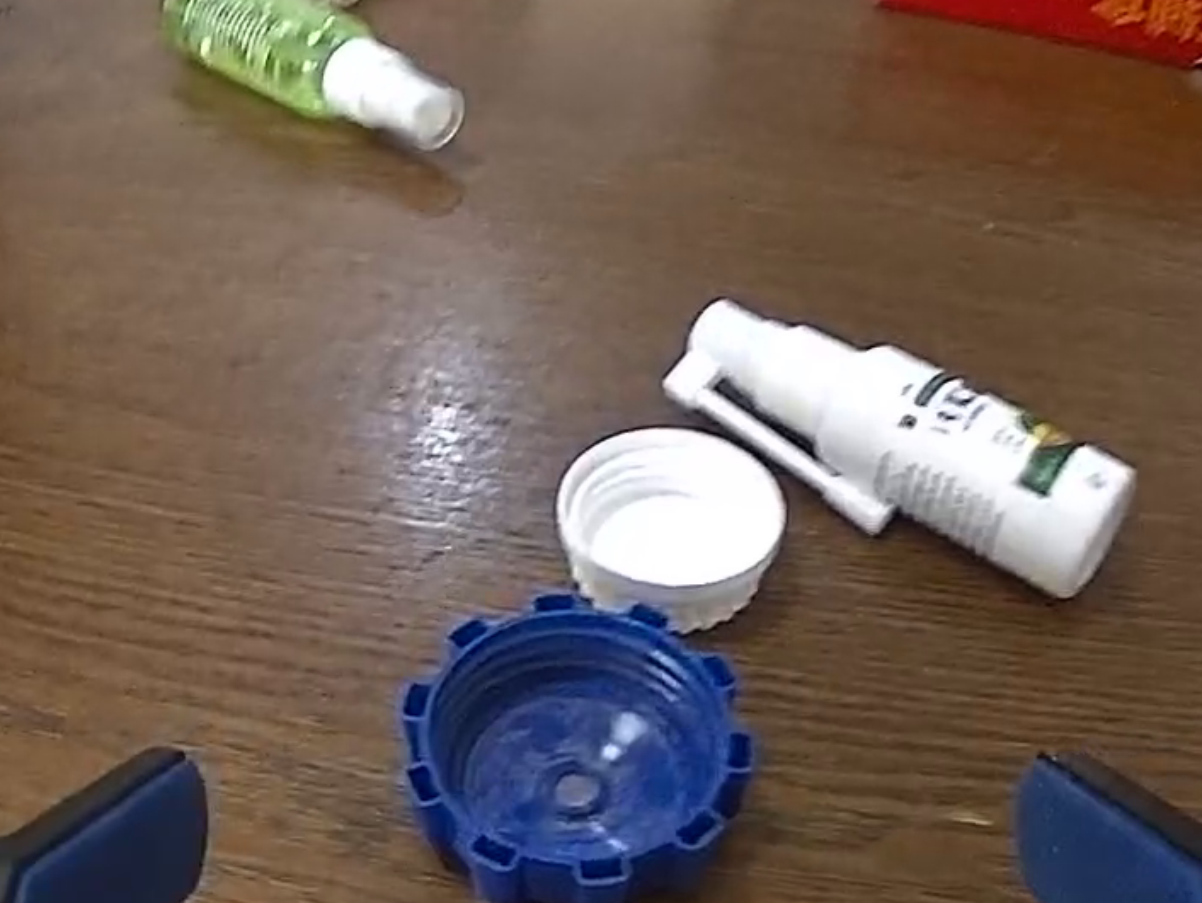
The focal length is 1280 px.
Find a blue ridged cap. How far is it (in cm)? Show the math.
Position in the image: (571, 757)
Endpoints: (412, 813), (736, 705)
Span in pixels = √((736 − 412)² + (813 − 705)²) = 342 px
Physical span ≈ 5.2 cm
Depth = focal length × physical span / span in pixels = 1280 × 5.2 / 342 = 19.5 cm
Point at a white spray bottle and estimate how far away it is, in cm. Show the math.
Position in the image: (903, 442)
Endpoints: (858, 526), (935, 364)
Span in pixels = √((935 − 858)² + (526 − 364)²) = 179 px
Physical span ≈ 3.5 cm
Depth = focal length × physical span / span in pixels = 1280 × 3.5 / 179 = 25.0 cm
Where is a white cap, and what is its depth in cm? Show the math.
Position in the image: (671, 525)
Endpoints: (559, 486), (774, 560)
Span in pixels = √((774 − 559)² + (560 − 486)²) = 227 px
Physical span ≈ 4.2 cm
Depth = focal length × physical span / span in pixels = 1280 × 4.2 / 227 = 23.7 cm
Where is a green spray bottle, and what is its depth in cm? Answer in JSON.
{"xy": [298, 55], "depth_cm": 35.8}
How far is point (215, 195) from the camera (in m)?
0.340
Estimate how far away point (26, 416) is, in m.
0.267
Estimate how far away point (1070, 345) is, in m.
0.306
